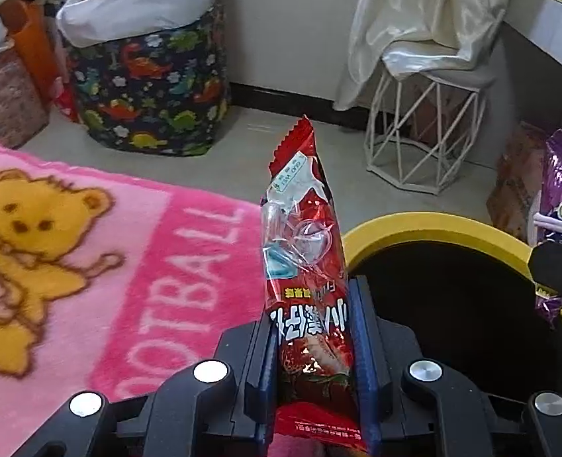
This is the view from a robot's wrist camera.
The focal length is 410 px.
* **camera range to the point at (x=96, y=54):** 97.9 centimeters
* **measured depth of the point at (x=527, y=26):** 87.1 centimeters
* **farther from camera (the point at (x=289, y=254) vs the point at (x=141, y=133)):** the point at (x=141, y=133)
